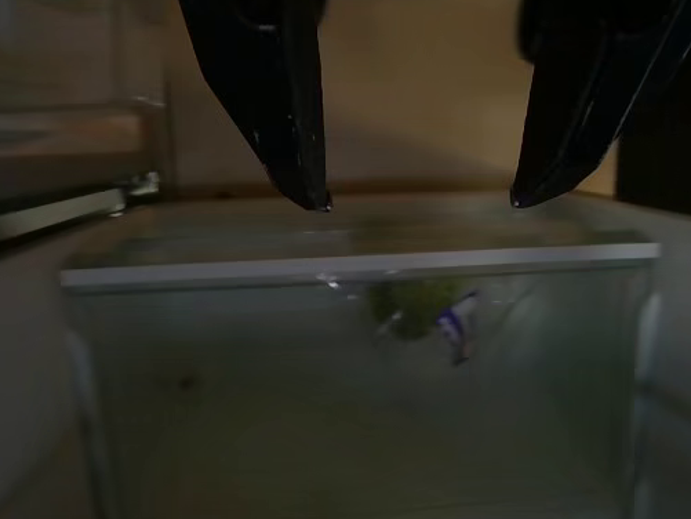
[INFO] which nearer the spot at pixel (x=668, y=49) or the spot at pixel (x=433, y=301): the spot at pixel (x=668, y=49)
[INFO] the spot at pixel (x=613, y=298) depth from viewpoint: 479 mm
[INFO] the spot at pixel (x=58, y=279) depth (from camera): 410 mm
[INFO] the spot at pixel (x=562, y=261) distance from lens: 428 mm
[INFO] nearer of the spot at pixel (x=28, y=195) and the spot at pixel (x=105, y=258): the spot at pixel (x=28, y=195)
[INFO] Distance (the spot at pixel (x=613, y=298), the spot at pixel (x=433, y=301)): 182 mm
